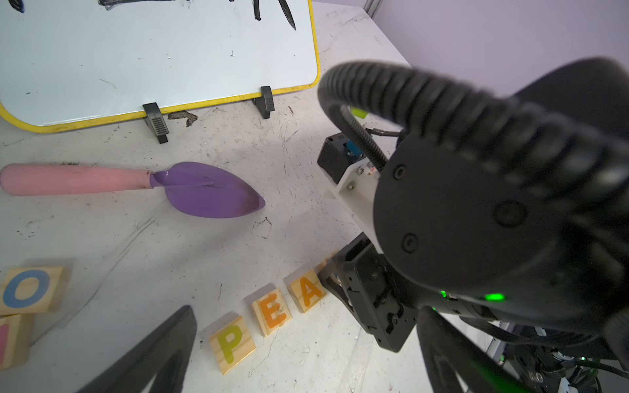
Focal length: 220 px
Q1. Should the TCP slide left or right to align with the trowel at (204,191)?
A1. left

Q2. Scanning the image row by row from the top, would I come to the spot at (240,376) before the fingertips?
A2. no

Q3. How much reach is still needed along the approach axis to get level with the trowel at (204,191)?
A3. 13.6 cm

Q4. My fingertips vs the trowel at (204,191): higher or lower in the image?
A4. lower

